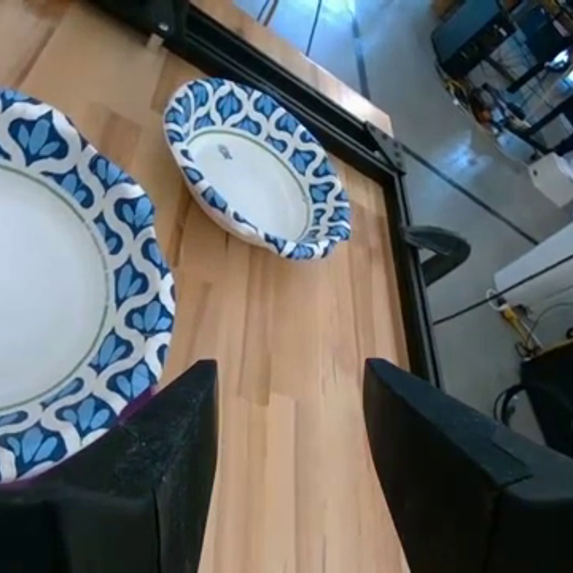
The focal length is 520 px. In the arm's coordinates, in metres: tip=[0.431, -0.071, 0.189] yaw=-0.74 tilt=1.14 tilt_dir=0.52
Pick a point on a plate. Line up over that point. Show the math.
Plate: at (257, 167)
Where the gripper would land: (27, 553)
Offset right in the image ≈ 0.114 m
Offset up in the image ≈ 0.338 m
Image right, in the arm's axes = (cos(yaw), sin(yaw)) = (cos(-0.74), sin(-0.74)) = (0.738, -0.674)
Image up, in the arm's axes = (-sin(yaw), cos(yaw)) = (0.674, 0.738)
Move = offset right × image right + offset up × image up = 0.114 × (0.738, -0.674) + 0.338 × (0.674, 0.738) = (0.312, 0.173) m
Target = tip + move = (0.431, -0.071) + (0.312, 0.173) = (0.743, 0.102) m
Length of the move = √(0.312² + 0.173²) = 0.357 m
Lined up before the move (within 0.02 m)? 0.357 ≥ 0.02, so no
